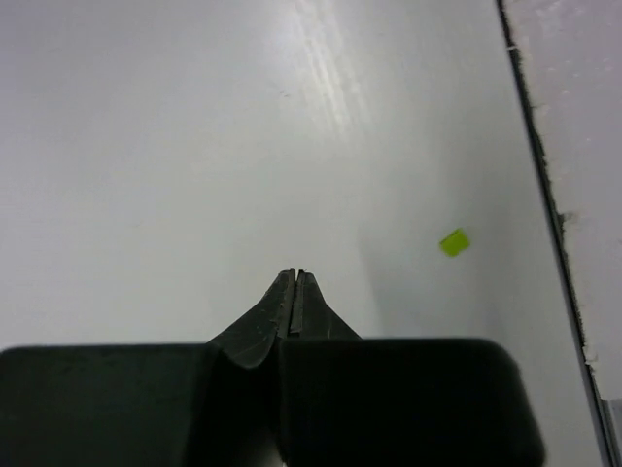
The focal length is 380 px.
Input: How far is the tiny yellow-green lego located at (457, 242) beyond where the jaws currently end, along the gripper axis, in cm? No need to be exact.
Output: 7 cm
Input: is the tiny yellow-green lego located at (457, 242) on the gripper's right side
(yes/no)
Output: yes
